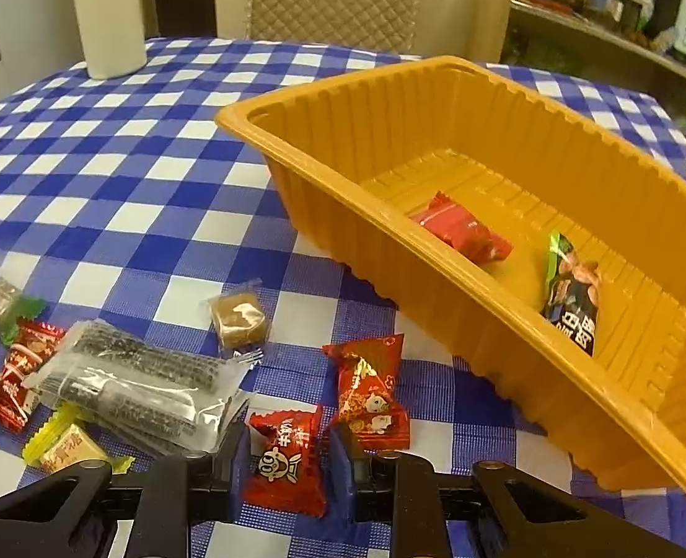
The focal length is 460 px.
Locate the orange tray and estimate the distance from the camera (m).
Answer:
(474,329), 0.175 m

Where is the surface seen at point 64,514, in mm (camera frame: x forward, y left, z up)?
(58, 45, -38)

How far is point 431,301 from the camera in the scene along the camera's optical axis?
7.40 inches

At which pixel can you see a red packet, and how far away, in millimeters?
(459, 227), 214 millimeters

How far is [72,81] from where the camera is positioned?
16.41 inches

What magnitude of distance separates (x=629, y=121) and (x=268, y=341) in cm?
49.4

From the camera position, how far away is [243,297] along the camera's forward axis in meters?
0.201

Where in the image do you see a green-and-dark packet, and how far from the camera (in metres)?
(574, 292), 0.202 metres

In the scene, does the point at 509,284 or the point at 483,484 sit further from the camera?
the point at 509,284

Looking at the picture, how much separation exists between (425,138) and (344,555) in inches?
10.71

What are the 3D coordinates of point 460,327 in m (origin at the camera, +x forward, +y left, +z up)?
(0.183, -0.048, -0.019)

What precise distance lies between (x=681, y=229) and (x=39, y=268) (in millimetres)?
383

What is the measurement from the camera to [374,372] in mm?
175

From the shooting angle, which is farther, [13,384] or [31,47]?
[31,47]

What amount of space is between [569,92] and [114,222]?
1.631ft

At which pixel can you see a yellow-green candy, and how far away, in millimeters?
(69, 444), 142 millimeters

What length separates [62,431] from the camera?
0.488ft

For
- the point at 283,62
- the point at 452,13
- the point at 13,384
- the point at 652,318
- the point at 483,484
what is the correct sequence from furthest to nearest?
the point at 452,13 > the point at 283,62 > the point at 652,318 > the point at 13,384 > the point at 483,484

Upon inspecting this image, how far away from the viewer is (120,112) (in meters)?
0.356

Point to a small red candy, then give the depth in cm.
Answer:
[285, 459], 12.7 cm

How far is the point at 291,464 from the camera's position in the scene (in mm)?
126

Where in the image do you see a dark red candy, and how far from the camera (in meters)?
(19, 372), 0.155 meters

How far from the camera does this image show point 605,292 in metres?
0.245
